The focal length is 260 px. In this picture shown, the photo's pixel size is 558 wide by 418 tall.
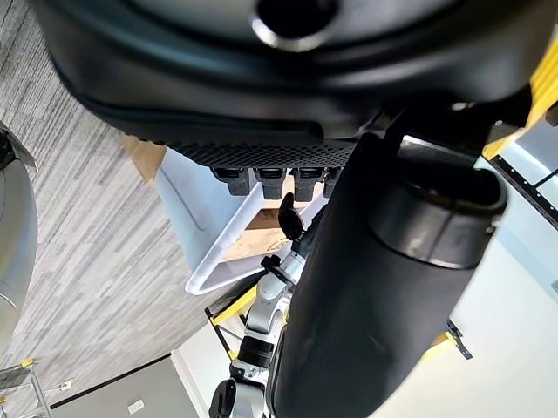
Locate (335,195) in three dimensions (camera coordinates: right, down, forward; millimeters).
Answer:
(11, -6, 68)

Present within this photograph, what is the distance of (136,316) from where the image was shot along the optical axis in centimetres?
181.3

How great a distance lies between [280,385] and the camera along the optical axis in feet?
0.306

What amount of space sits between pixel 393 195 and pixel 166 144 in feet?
0.200

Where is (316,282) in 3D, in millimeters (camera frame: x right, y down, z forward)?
(7, 18, 76)

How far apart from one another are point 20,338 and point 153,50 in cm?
185.5

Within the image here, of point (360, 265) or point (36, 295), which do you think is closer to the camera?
point (360, 265)

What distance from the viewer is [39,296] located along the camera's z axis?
1.088m

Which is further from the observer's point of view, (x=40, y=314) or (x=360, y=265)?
(x=40, y=314)

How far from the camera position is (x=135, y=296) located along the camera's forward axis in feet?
5.147

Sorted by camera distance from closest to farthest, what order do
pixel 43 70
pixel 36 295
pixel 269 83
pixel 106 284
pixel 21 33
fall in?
pixel 269 83 < pixel 21 33 < pixel 43 70 < pixel 36 295 < pixel 106 284

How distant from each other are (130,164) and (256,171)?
0.866 meters

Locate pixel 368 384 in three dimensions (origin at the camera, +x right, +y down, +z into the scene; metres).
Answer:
(0.023, 0.050, 0.080)

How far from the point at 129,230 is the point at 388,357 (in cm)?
120.5

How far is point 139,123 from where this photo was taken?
6.2 centimetres

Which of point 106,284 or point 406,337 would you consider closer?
point 406,337

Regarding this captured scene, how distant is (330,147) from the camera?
0.074 meters

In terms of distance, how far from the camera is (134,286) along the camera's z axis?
4.816 feet

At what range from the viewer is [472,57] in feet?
0.144

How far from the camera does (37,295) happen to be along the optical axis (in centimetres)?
107.6

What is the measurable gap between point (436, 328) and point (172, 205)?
62.9 centimetres

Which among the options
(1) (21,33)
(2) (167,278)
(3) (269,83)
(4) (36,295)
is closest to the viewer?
(3) (269,83)
